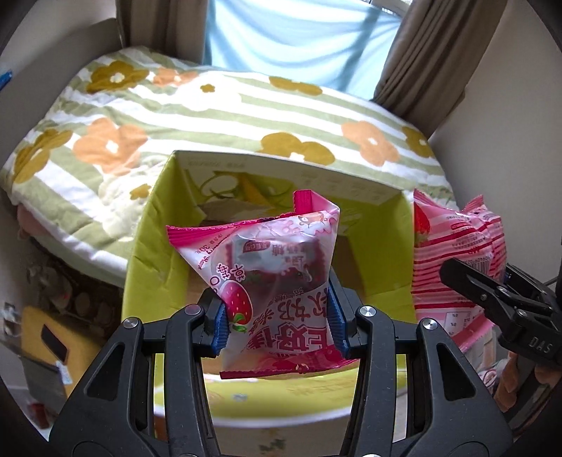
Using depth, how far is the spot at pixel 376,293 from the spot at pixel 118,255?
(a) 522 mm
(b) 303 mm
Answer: a
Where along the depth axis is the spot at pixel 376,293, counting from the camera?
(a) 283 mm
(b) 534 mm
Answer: a
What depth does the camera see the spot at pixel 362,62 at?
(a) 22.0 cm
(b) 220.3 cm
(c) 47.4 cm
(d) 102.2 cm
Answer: d
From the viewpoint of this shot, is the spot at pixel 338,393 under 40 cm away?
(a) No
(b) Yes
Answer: b
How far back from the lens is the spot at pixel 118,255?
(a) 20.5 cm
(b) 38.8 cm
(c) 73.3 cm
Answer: b
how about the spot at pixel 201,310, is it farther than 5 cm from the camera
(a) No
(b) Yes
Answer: b
